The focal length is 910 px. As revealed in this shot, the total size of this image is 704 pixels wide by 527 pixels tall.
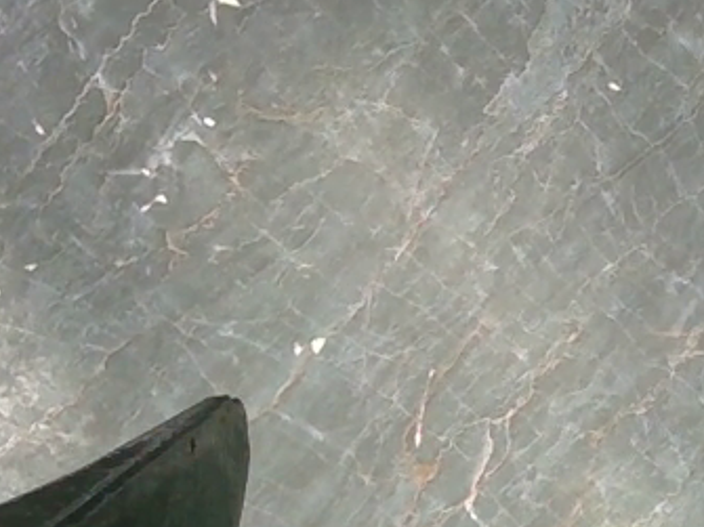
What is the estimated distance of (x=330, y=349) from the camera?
0.360m

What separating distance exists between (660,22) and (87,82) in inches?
8.95

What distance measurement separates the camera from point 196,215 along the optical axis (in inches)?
13.28

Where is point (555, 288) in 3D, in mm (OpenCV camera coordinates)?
(88, 11, 382)

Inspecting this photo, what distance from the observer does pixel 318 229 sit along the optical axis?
350 mm

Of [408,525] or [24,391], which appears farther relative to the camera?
[408,525]

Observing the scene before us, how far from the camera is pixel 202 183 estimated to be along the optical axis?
336mm

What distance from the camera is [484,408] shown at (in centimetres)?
38.3

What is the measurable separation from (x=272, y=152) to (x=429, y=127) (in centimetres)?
6.1

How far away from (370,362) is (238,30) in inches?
5.24

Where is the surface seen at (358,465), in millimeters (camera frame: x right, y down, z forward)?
(4, 82, 371)

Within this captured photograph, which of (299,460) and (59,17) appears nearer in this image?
(59,17)

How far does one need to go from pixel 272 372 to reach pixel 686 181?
19.8cm

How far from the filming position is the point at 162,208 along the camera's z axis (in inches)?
13.15

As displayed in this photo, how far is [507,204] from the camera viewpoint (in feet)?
1.213

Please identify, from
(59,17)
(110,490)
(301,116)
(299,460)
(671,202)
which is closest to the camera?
(110,490)

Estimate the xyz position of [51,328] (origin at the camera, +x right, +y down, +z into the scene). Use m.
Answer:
(-0.100, 0.023, 0.331)

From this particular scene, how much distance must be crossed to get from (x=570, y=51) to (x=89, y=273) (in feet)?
0.663

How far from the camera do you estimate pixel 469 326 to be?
0.374 m

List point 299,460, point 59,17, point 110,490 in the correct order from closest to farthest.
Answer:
point 110,490, point 59,17, point 299,460

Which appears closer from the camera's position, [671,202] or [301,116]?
[301,116]

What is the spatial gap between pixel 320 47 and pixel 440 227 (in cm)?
8.2

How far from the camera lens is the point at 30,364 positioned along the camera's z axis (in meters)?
0.331
